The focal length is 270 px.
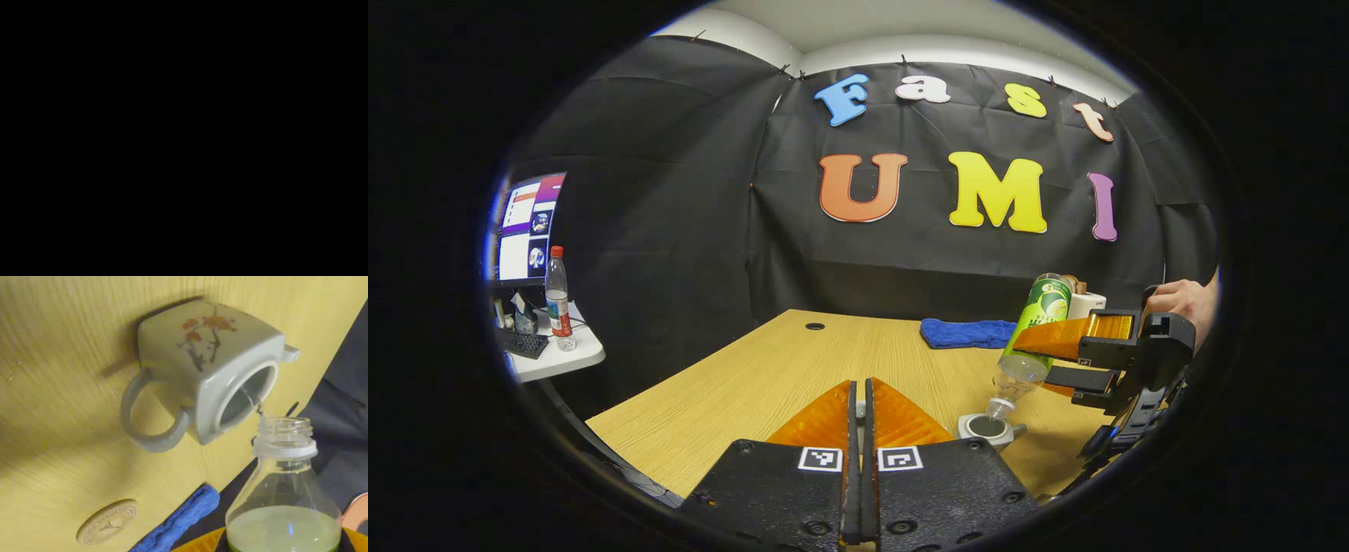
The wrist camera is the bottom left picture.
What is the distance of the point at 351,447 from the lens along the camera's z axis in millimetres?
704

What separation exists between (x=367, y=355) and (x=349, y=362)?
0.09 meters

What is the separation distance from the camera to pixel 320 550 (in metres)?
0.09

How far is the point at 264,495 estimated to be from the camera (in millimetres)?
113

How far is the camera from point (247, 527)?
0.11 metres

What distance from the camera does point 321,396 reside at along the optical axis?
31.04 inches

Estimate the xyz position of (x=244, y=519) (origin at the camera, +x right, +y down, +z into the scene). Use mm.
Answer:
(25, 54, 112)

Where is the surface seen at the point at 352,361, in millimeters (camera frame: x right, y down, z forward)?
(600, -237, 834)

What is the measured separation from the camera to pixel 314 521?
9.8 cm

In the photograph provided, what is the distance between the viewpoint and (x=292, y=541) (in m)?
0.10

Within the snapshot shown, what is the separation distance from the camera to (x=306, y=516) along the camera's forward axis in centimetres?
10.0

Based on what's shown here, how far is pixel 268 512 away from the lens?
10.6 centimetres

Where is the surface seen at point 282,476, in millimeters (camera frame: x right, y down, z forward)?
(44, 32, 113)
